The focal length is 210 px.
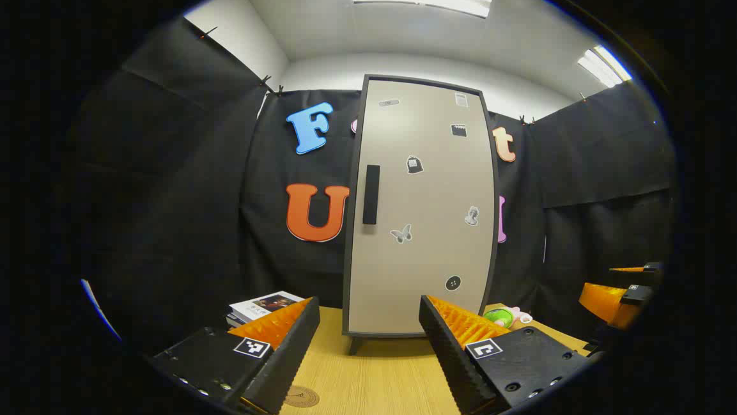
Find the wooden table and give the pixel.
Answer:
[384, 386]

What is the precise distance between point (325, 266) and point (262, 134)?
0.833 m

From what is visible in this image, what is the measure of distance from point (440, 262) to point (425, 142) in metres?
0.332

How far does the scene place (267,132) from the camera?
936 millimetres

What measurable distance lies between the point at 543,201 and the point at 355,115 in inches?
51.28

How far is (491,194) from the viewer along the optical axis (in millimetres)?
448

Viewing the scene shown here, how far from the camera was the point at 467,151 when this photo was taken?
465 millimetres

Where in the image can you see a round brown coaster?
[301, 397]

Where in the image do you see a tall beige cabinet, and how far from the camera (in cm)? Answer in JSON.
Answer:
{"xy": [418, 214], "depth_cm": 45.1}

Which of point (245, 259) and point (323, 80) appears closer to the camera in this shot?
point (245, 259)

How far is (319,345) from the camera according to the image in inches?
18.92

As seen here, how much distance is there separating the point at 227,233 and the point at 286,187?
1.233ft

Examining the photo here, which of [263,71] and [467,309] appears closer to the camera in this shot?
[467,309]

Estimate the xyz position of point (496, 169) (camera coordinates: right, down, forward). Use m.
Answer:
(0.336, -0.114, 0.453)

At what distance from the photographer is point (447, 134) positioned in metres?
0.472

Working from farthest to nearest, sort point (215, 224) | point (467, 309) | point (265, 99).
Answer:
point (265, 99) > point (215, 224) > point (467, 309)

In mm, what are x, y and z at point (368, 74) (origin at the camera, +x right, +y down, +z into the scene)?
(-5, -466, 506)

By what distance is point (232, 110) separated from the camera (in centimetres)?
74.5

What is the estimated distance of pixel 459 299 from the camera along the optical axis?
42.3 centimetres

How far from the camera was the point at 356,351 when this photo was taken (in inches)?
17.69
